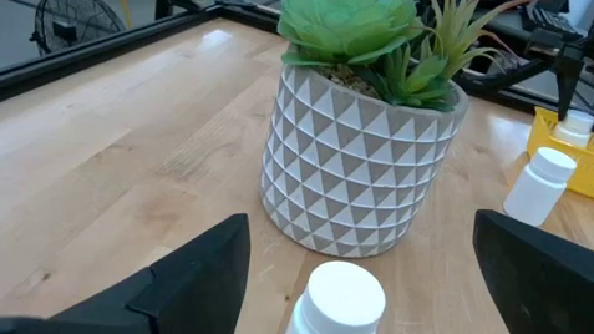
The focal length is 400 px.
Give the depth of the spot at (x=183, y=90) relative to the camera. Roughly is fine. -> roughly 46 cm
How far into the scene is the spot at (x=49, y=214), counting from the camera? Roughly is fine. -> roughly 27 cm
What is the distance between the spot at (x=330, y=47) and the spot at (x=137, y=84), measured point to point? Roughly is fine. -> roughly 29 cm
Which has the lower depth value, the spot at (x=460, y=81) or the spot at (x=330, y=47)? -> the spot at (x=330, y=47)
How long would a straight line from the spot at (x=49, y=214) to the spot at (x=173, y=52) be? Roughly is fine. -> roughly 33 cm
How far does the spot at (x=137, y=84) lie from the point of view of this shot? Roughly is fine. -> roughly 45 cm
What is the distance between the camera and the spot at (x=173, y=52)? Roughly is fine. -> roughly 55 cm
